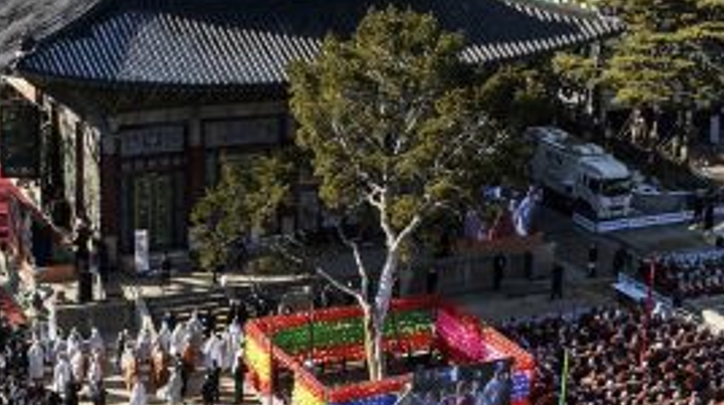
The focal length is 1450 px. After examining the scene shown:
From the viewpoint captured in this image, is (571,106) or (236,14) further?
(571,106)

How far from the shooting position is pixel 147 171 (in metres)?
46.6

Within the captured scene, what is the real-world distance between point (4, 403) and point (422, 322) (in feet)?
41.2

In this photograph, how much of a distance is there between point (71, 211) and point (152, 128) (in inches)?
205

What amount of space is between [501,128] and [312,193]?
12.4m

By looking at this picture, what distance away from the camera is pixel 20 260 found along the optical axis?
153 ft

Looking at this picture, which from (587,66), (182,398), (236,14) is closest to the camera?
(182,398)

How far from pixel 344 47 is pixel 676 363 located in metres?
13.2

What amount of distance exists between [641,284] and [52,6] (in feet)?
70.9

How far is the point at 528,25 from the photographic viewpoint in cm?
5077

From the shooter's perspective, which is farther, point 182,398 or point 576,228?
point 576,228

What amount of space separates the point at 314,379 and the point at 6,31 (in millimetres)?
18533

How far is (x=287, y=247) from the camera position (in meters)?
45.8

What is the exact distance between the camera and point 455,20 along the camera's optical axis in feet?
163

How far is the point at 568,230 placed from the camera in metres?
54.8

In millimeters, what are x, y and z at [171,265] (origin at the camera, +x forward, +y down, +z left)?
(46865, 2055, 6191)

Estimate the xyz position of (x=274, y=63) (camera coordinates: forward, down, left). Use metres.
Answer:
(44.96, -4.28, 2.72)

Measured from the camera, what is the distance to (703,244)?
5400 centimetres

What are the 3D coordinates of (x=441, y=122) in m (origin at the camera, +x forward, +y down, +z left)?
(36.62, -1.97, -1.96)

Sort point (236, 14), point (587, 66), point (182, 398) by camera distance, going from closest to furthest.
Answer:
point (182, 398) → point (236, 14) → point (587, 66)

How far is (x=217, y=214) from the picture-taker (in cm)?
3983

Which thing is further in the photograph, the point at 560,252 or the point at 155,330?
the point at 560,252

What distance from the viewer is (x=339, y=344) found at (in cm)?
4113
